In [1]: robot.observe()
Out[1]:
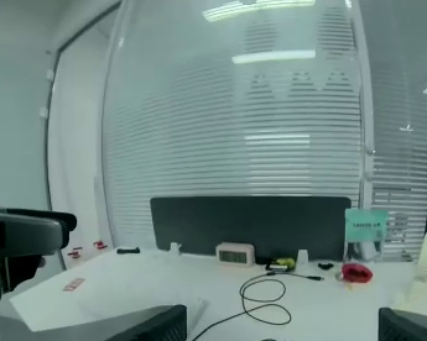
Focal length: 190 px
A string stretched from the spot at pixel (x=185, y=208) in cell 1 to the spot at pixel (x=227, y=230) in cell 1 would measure 20cm.
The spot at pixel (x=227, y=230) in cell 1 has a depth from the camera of 71cm.
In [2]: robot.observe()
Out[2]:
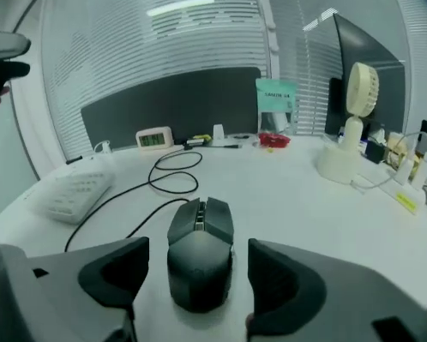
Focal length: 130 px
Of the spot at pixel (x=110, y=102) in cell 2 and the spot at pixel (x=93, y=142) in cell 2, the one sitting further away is the spot at pixel (x=93, y=142) in cell 2.
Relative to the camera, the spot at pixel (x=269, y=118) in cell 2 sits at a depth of 47cm.
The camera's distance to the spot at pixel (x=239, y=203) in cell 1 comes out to 69cm.
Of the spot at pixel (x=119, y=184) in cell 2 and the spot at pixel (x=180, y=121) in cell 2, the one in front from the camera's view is the spot at pixel (x=119, y=184) in cell 2.
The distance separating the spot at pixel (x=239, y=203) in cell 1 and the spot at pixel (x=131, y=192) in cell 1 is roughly 62cm.
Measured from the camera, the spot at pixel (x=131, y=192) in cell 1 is 101cm away.
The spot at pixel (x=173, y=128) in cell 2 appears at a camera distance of 49cm.
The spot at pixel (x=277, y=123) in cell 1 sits 71cm from the camera.
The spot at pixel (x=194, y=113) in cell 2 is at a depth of 47cm.
